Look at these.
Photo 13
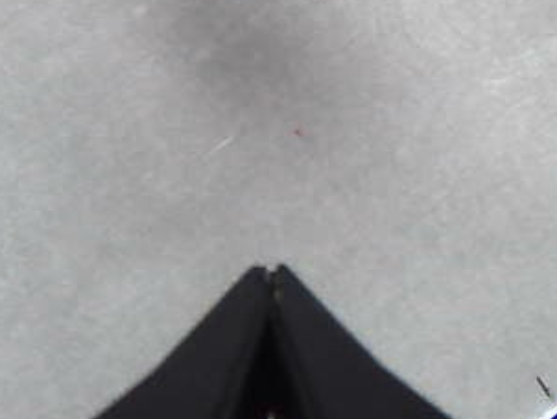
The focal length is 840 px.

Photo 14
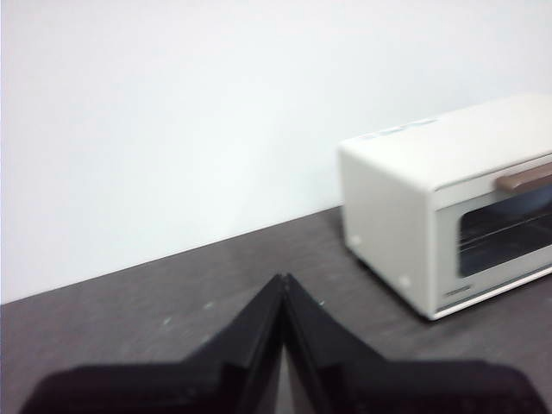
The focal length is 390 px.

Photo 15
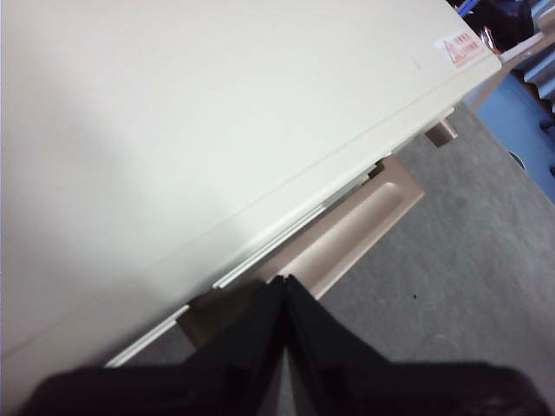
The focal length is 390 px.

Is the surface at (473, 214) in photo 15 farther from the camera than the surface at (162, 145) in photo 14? no
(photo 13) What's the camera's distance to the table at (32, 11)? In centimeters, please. 38.8 cm
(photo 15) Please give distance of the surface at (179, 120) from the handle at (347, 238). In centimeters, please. 7.7 cm
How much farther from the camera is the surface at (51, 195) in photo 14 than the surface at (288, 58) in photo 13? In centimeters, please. 27.8 cm
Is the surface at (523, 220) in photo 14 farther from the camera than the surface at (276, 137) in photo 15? yes
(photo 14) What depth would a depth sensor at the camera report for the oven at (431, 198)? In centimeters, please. 40.5 cm
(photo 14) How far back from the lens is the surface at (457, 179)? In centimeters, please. 40.6 cm
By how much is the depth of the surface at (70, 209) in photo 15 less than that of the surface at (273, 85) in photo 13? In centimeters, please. 26.3 cm
